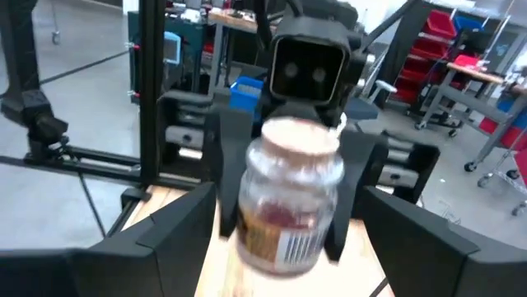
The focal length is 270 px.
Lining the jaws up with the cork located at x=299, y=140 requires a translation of 0.2 cm right and 2.6 cm up.
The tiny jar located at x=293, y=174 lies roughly 2.3 cm from the fingertips.
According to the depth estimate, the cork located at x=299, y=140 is 9.5 cm from the camera.
